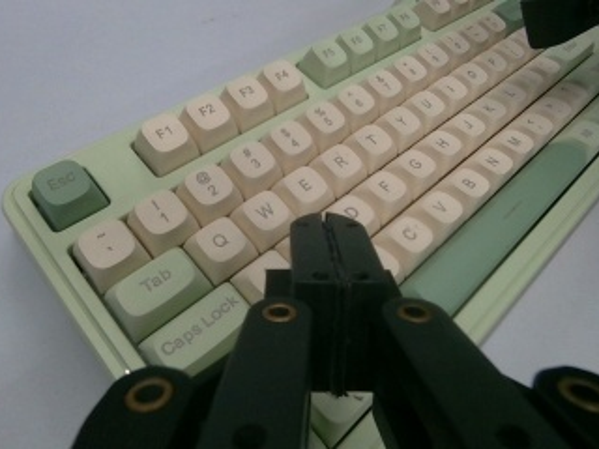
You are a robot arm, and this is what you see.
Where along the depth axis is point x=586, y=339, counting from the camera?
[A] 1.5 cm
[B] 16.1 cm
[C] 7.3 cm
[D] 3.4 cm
[B] 16.1 cm
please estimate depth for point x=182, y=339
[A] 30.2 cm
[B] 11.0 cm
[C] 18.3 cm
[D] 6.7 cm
[B] 11.0 cm
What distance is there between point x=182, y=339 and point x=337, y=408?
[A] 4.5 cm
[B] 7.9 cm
[A] 4.5 cm
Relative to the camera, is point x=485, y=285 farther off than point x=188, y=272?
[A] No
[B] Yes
[B] Yes
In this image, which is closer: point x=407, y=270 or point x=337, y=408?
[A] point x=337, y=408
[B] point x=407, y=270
[A] point x=337, y=408
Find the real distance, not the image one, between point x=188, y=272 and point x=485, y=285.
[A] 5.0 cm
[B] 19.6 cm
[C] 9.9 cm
[C] 9.9 cm
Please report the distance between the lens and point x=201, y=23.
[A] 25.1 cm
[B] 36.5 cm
[A] 25.1 cm
